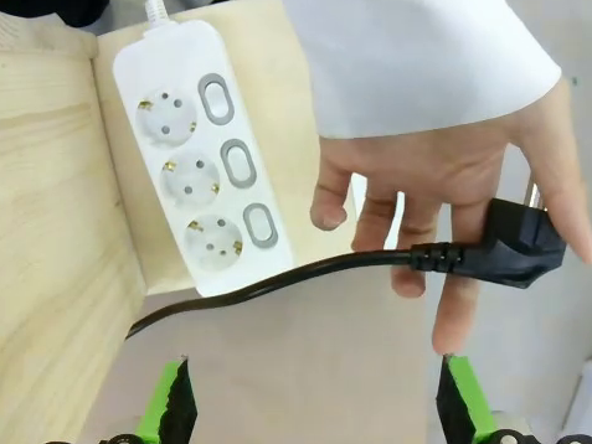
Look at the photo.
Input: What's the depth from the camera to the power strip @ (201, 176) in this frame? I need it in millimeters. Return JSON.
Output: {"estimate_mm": 274}
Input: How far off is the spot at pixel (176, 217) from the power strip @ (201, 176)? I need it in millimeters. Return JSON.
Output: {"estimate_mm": 31}
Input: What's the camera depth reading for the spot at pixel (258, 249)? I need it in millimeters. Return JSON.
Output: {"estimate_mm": 289}
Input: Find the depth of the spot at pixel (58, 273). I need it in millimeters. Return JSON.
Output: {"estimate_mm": 202}
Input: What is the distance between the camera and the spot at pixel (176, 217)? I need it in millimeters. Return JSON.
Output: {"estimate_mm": 281}
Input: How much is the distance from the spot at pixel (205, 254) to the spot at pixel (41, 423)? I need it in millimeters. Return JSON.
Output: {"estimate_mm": 156}
